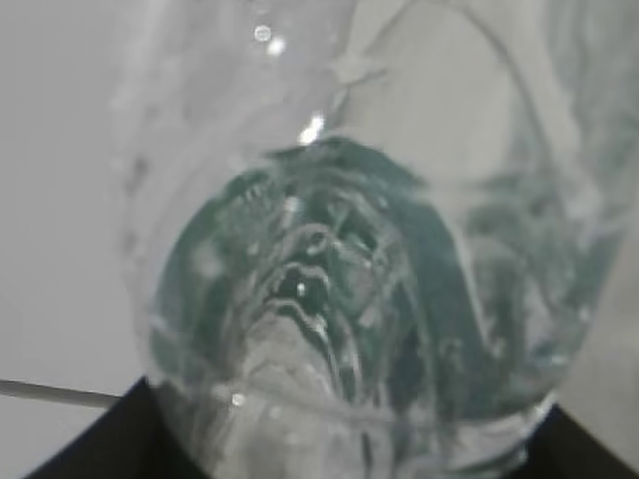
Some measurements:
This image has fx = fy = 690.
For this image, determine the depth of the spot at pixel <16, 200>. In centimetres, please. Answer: I'd estimate 36.7 centimetres.
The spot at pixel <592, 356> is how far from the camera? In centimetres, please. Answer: Its depth is about 18.6 centimetres.
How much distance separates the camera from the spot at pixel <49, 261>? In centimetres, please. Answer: Approximately 37.0 centimetres.
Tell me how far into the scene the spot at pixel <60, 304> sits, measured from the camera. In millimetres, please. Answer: Around 372 millimetres.
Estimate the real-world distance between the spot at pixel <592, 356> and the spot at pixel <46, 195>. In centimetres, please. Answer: About 28.6 centimetres apart.
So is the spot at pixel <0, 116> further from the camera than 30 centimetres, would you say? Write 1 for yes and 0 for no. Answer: 1
